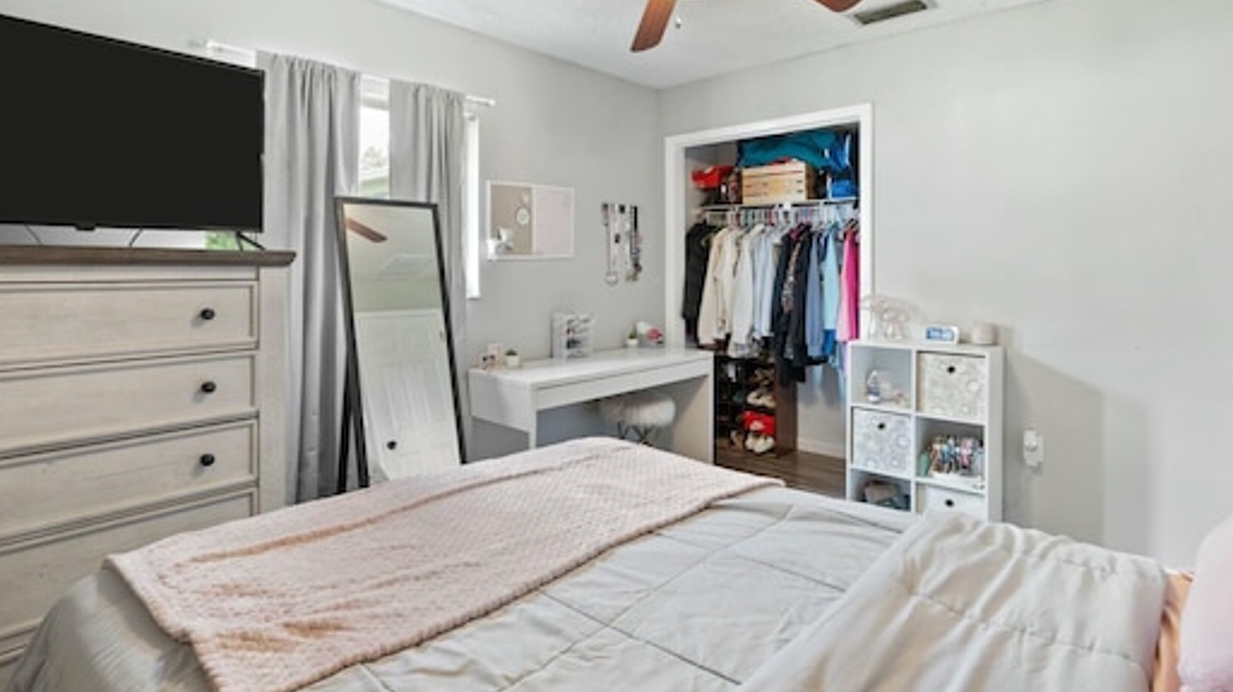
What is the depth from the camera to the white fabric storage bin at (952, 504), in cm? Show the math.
Opposite edges: (915, 498), (987, 505)
Real size across the view: about 32.5 cm
Size in pixels = sqrt((987 - 915)^2 + (505 - 498)^2) = 72 px
Focal length: about 660 px
Depth = focal length * real size / size in pixels = 660 * 32.5 / 72 = 297.9 cm
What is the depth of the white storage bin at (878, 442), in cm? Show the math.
Opposite edges: (882, 411), (882, 474)
Real size across the view: about 29.6 cm
Size in pixels = 474 - 411 = 63 px
Depth = focal length * real size / size in pixels = 660 * 29.6 / 63 = 310.1 cm
